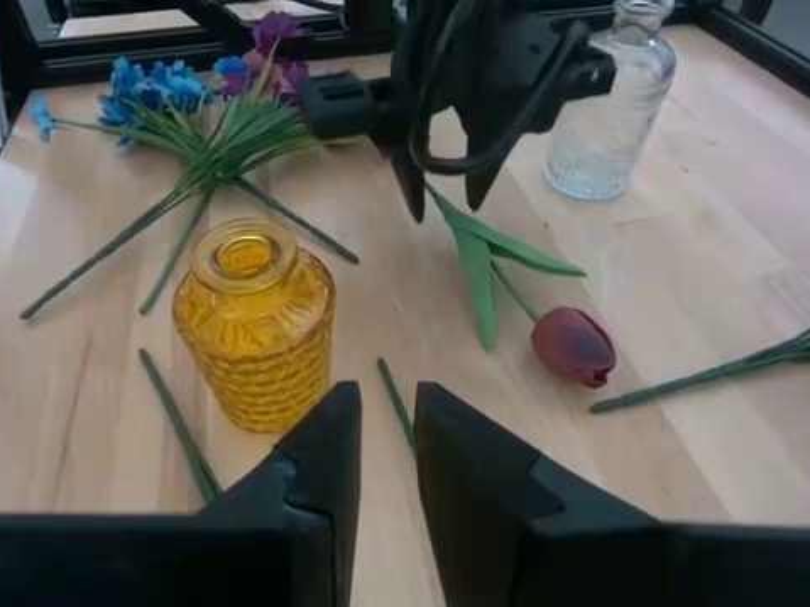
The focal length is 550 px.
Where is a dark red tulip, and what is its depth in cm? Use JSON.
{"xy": [572, 344], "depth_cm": 28.4}
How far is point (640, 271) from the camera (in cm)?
35.0
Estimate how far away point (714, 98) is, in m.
0.493
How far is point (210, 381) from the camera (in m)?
0.254
